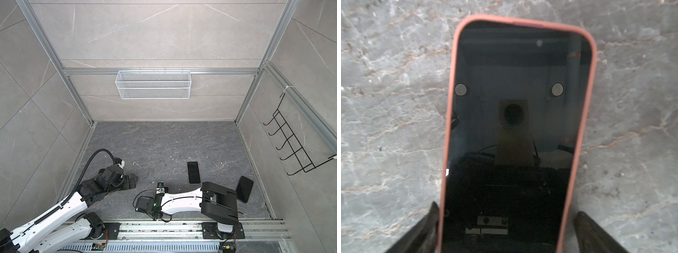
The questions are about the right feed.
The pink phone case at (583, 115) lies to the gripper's right.
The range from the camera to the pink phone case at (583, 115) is 89 mm.
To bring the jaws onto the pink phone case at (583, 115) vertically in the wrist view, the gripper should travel 56 mm up.
